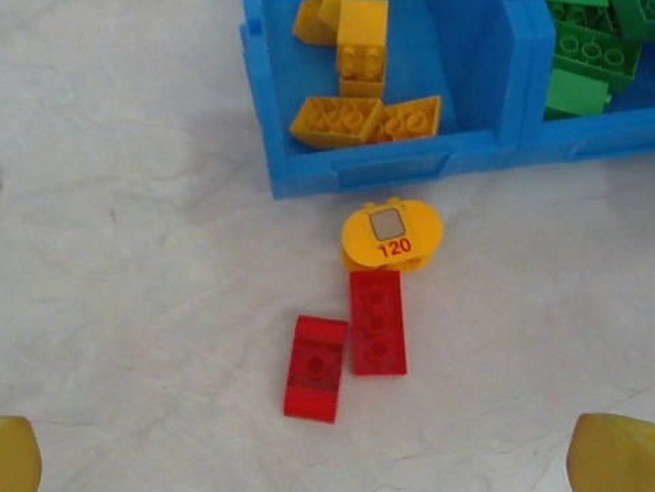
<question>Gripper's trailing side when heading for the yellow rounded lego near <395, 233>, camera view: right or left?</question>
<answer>left</answer>
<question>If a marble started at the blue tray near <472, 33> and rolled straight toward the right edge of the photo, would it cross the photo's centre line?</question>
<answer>no</answer>
